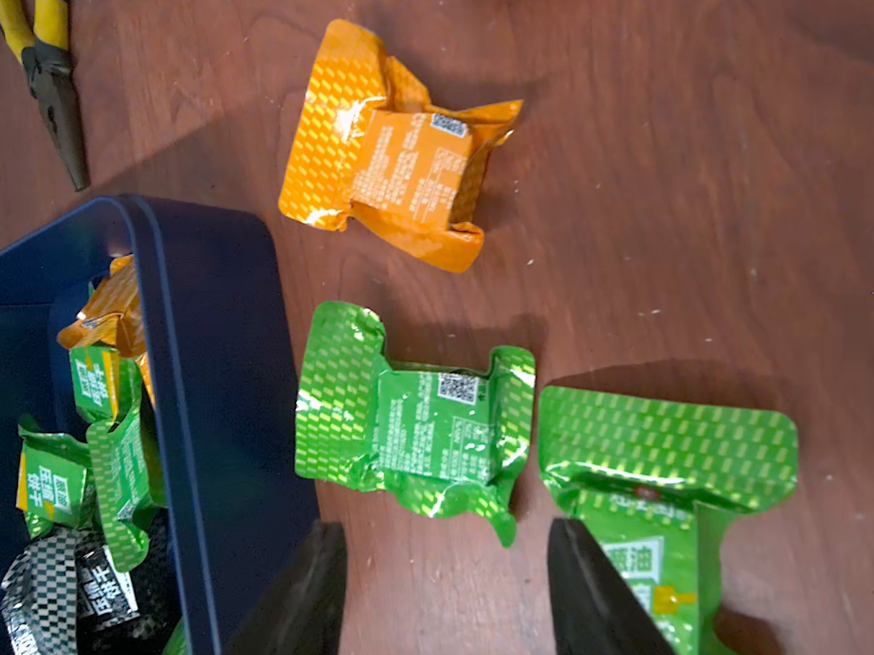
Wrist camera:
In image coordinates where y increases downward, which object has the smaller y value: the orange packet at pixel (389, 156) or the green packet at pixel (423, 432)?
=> The orange packet.
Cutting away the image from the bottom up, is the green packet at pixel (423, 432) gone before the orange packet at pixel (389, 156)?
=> Yes.
